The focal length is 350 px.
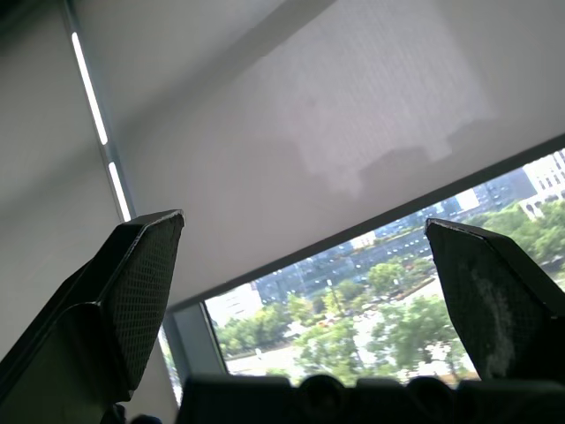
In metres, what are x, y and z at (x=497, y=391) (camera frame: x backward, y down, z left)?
(-0.045, 0.024, -0.029)

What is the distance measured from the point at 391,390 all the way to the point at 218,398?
24 millimetres

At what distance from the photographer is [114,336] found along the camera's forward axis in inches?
2.59

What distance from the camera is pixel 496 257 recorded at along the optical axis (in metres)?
0.072

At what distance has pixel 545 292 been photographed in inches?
2.51

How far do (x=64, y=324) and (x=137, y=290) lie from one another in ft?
0.051

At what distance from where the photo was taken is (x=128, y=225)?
0.081m

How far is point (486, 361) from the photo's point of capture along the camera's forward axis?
0.243 ft

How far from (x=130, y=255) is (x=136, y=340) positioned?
18 millimetres

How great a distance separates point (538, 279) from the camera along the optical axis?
0.067 meters

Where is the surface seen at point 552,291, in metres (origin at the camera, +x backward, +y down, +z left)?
(-0.064, 0.016, -0.052)

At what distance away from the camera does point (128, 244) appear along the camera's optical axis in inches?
2.88

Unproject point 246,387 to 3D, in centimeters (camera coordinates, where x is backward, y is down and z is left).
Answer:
(-4.6, 2.4, 0.4)

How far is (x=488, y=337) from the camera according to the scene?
7.4 cm

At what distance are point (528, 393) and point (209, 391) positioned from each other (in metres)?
0.042

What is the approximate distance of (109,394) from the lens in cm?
6.9
